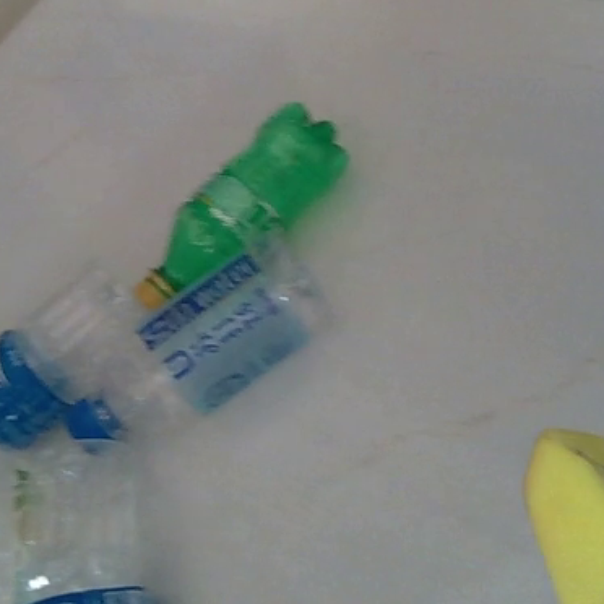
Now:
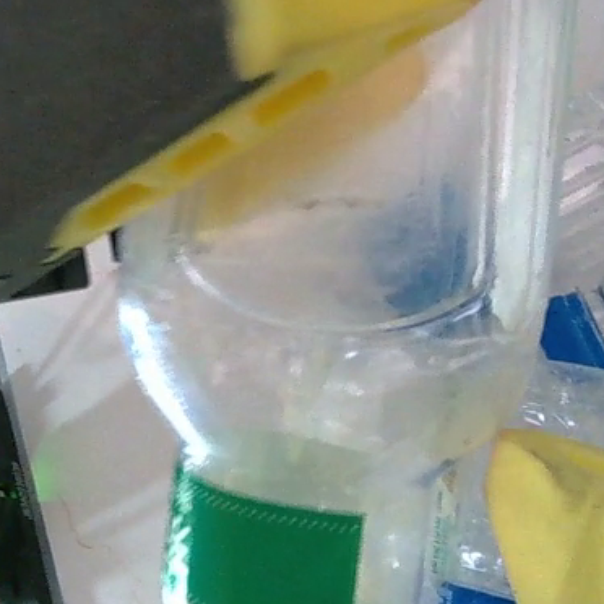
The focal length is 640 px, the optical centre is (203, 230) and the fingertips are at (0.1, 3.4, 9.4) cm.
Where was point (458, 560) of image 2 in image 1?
[27, 587]
